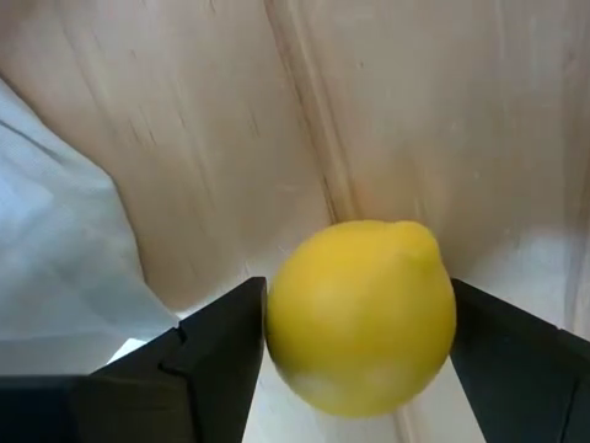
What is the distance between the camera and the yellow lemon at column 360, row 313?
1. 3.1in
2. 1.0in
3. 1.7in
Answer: 1.
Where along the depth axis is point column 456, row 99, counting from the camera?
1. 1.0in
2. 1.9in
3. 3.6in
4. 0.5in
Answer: 3.
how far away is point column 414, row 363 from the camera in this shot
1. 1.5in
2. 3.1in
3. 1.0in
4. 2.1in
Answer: 2.
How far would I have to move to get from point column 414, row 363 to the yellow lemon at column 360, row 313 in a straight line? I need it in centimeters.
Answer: 1.6cm
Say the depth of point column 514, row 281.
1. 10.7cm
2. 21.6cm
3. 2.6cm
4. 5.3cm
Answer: 1.
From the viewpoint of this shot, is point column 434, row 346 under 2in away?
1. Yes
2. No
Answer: 2.
